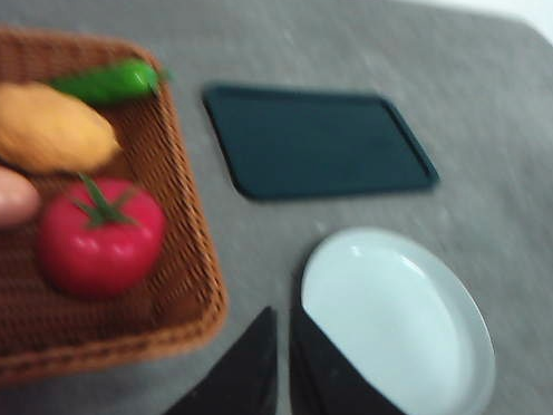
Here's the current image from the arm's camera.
Prompt: Find the basket and give the pixel.
Response: (187, 310)

Prompt: Find a green pepper and give the pixel.
Response: (109, 80)

